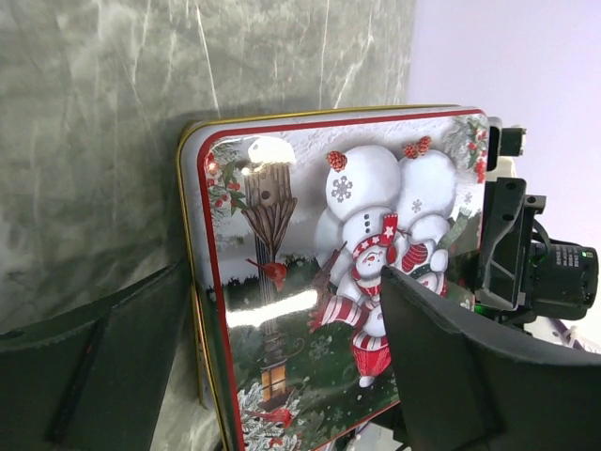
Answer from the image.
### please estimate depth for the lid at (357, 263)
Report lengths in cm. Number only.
17.2

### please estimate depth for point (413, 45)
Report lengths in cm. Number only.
60.0

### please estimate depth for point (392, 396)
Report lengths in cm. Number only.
21.2

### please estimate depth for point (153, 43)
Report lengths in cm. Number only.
14.3

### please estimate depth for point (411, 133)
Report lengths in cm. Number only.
17.2

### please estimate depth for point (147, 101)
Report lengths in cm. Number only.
14.5

